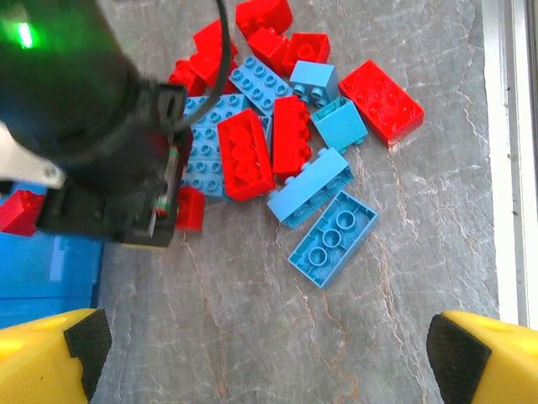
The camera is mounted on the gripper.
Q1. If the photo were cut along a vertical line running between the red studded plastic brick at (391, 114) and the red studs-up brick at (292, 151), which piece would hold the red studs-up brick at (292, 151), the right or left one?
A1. left

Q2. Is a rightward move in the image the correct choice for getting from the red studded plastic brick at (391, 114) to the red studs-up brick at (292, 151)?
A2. no

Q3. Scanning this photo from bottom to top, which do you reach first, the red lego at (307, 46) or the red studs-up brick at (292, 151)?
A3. the red studs-up brick

